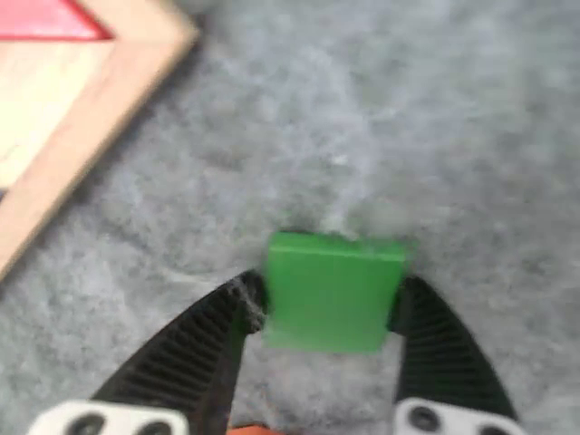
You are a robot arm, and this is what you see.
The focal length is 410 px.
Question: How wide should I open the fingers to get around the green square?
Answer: roughly 3.5 cm

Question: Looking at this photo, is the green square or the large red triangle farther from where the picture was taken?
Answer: the green square

